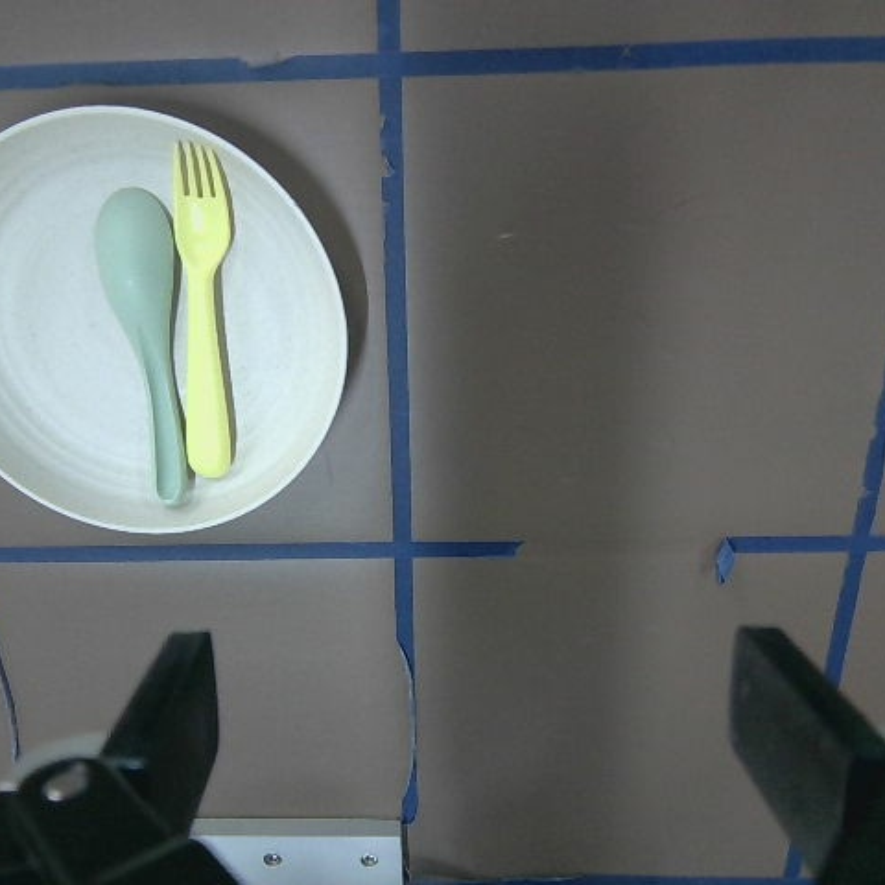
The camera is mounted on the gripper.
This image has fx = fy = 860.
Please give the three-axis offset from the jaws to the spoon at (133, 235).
Left by 0.140 meters, up by 0.081 meters, forward by 0.244 meters
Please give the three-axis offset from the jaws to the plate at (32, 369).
Left by 0.200 meters, up by 0.018 meters, forward by 0.263 meters
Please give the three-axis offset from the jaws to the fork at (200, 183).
Left by 0.108 meters, up by 0.103 meters, forward by 0.241 meters
